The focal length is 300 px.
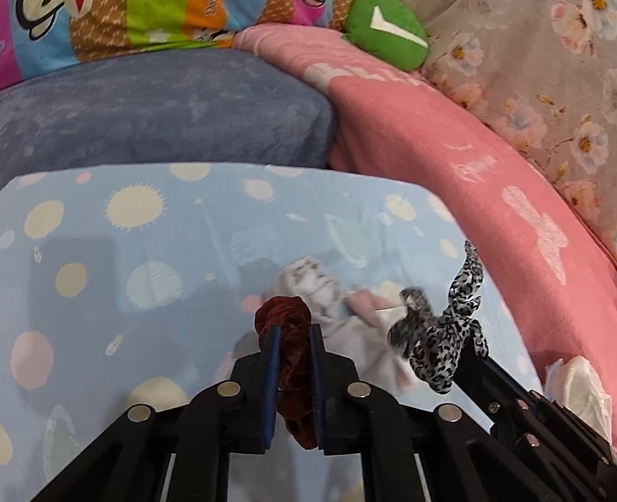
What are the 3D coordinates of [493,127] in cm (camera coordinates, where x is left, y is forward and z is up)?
(-71.2, 89.4, 46.9)

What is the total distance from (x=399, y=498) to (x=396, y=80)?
911 millimetres

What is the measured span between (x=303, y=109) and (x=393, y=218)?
1.100 ft

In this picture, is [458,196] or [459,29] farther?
[459,29]

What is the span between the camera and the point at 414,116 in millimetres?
567

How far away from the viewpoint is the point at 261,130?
20.12 inches

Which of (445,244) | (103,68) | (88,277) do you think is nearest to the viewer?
(88,277)

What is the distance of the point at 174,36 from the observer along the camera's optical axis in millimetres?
556

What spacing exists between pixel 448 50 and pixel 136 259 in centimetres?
121.5

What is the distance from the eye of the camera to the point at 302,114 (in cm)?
56.6

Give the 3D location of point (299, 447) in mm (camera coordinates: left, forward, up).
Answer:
(5, 178, -140)

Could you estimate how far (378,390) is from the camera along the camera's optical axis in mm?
76

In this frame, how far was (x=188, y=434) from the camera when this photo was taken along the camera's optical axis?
57mm

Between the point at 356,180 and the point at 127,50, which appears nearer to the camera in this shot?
the point at 356,180

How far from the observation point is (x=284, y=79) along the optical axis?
0.611m

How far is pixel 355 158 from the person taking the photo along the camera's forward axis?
2.073 feet

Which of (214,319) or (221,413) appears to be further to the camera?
(214,319)

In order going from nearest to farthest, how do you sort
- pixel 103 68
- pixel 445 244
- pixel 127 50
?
pixel 445 244 → pixel 103 68 → pixel 127 50

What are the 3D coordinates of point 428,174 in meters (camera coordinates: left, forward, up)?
(-0.222, 0.500, 0.141)

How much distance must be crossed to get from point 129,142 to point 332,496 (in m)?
0.458

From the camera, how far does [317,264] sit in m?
0.222

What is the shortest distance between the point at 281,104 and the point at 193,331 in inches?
18.85

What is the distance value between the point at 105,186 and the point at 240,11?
69.8 cm
